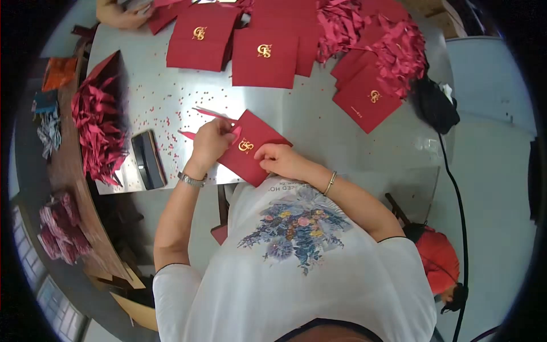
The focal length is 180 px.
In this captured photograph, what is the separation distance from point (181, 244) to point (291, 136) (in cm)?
82.9

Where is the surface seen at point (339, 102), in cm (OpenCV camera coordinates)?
(16.0, -19.5, 38.9)

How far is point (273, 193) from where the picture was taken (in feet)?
1.165

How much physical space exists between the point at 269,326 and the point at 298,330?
0.031 metres

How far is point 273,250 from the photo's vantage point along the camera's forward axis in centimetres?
22.5

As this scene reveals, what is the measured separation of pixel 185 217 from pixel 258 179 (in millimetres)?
195

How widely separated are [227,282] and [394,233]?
29.8 cm

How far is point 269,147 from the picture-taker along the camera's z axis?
37.4 cm

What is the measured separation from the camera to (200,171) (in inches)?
11.81

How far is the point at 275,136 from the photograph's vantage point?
401mm

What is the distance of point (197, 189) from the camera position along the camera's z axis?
1.021 ft

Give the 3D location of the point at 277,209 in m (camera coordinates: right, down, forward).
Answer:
(0.002, 0.052, 0.308)

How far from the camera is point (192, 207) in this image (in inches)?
12.06

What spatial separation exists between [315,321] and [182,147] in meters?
0.443

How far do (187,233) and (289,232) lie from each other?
200 mm

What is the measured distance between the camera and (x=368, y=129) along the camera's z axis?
415 mm

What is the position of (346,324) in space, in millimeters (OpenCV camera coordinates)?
(75, 154, 126)

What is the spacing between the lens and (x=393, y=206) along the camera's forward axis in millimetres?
1312
